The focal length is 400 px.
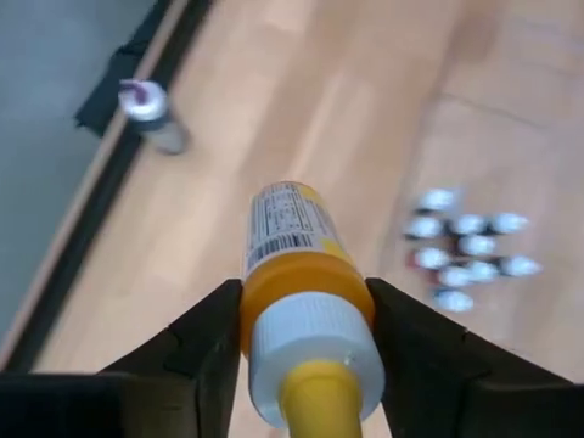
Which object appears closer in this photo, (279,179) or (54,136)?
(279,179)

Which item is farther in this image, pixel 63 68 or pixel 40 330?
pixel 63 68

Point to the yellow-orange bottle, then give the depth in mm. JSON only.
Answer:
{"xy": [298, 262], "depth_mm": 94}

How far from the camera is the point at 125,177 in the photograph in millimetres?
377

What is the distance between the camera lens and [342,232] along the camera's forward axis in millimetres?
389

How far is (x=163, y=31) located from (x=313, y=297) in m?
0.390

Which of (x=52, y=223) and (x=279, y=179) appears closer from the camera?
(x=279, y=179)

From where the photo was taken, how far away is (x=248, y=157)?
0.392 metres

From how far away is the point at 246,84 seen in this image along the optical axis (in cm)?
40.3

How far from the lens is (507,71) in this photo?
16.92 inches

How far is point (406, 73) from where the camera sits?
420mm

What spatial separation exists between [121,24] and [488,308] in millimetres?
1415

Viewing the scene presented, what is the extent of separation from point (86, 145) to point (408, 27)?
1128 mm

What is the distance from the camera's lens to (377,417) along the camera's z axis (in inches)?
14.38

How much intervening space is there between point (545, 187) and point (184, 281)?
0.371 meters

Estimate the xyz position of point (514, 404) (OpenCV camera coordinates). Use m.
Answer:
(0.026, 0.022, 0.048)

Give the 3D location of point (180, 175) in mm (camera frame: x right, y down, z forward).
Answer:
(-111, -43, 383)

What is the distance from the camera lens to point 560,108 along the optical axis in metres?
0.428
